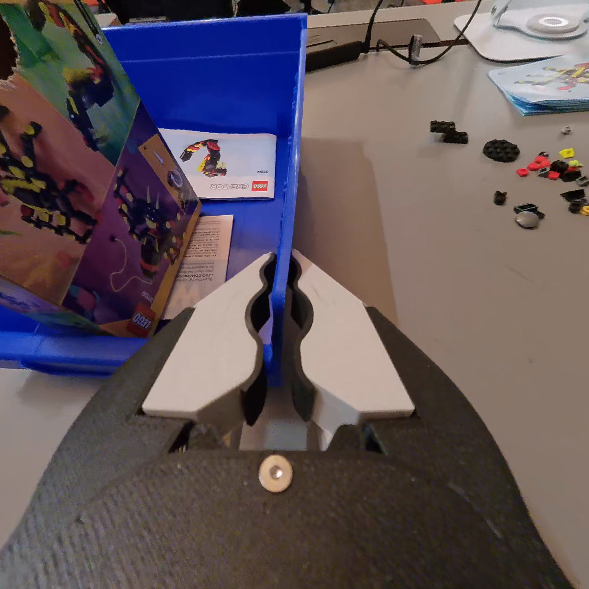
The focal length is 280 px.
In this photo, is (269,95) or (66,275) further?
(269,95)

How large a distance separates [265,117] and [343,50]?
0.210 meters

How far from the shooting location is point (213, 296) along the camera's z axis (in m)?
0.100

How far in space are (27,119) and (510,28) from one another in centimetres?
62.3

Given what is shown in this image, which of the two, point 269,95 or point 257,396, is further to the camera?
point 269,95

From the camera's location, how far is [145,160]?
7.08 inches

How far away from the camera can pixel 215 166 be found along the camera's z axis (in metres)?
0.281

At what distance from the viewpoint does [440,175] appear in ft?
0.905

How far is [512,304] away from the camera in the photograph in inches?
8.17

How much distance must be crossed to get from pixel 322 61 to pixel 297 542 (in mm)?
508

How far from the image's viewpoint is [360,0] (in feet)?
8.058

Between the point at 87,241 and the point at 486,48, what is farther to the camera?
the point at 486,48

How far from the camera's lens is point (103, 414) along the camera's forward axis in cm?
6.2

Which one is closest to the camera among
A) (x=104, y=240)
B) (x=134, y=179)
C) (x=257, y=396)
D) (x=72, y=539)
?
(x=72, y=539)

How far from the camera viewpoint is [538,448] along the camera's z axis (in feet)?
0.540

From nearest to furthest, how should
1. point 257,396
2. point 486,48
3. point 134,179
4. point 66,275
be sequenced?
point 257,396 < point 66,275 < point 134,179 < point 486,48

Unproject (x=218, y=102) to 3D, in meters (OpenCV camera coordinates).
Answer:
(-0.081, -0.202, 0.281)

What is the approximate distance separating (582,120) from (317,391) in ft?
1.436

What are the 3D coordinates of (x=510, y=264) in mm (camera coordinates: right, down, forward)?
(165, -23, 224)

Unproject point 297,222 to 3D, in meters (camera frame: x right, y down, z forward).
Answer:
(0.001, -0.066, 0.253)

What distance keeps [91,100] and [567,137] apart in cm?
42.2

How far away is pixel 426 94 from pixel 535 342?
1.056 feet

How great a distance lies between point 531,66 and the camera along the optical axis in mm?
358
